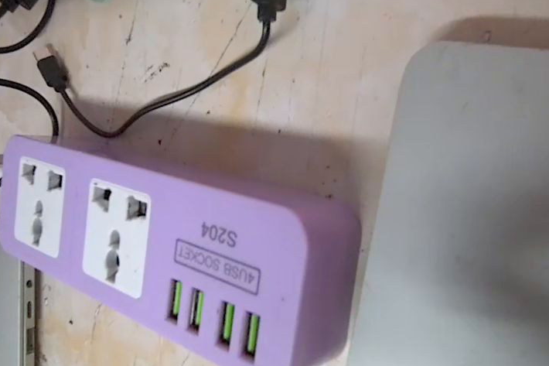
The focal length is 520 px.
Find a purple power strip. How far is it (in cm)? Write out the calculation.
Pixel: (181, 256)
Edge pixels: (157, 333), (191, 170)
Size in pixels = sqrt((191 - 157)**2 + (333 - 170)**2) = 167 px
Real size ~ 5.1 cm
Depth = focal length * real size / size in pixels = 520 * 5.1 / 167 = 15.9 cm
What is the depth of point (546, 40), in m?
0.131
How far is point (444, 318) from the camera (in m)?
0.133
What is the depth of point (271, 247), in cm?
14.4
